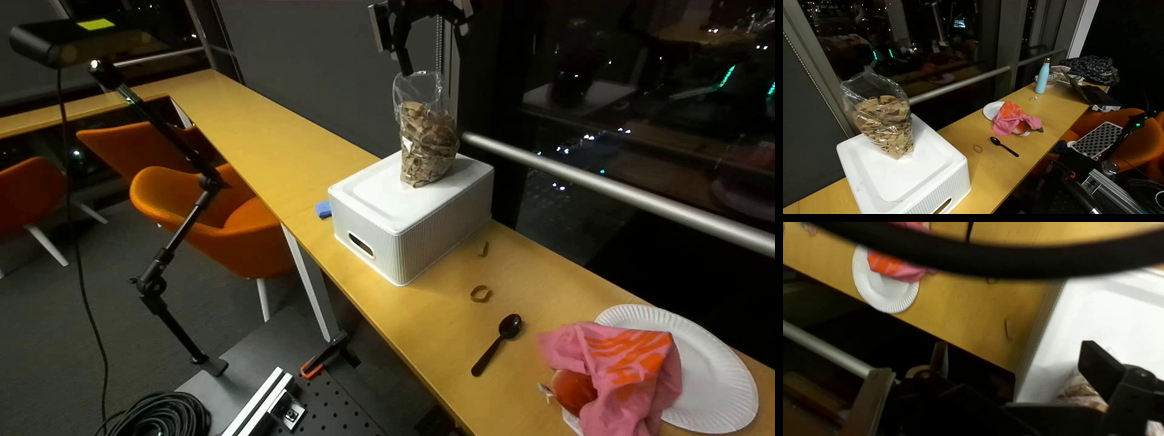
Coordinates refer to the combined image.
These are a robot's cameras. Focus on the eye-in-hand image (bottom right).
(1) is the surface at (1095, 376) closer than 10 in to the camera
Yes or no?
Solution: Yes
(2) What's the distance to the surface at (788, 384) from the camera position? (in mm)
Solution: Approx. 895 mm
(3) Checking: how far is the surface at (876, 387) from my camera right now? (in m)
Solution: Approx. 0.106 m
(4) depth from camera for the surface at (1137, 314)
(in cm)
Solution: Approx. 42.7 cm
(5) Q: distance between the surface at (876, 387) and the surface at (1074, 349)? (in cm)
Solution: Approx. 43.4 cm
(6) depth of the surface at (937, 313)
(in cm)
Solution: Approx. 71.4 cm
